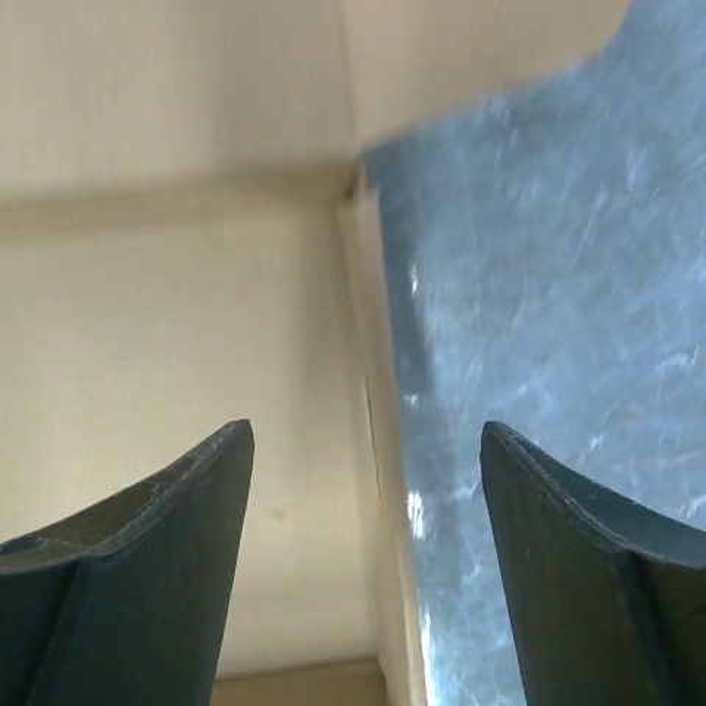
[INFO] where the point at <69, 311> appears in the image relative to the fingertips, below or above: above
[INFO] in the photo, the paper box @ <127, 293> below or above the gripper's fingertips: above
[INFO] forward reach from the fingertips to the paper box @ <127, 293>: 6 cm
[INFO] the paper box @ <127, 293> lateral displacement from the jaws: 8 cm to the left
